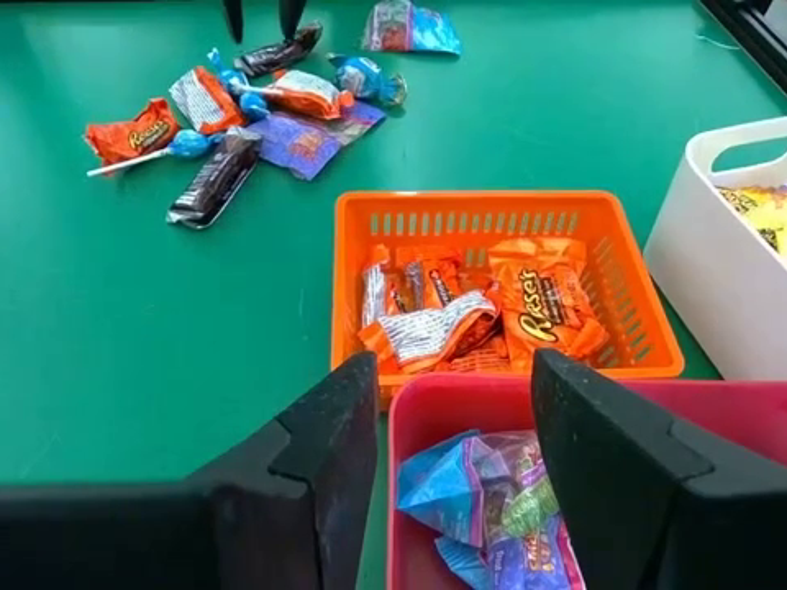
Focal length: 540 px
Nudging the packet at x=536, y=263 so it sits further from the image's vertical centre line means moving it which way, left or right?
right
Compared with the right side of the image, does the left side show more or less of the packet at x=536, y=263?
less
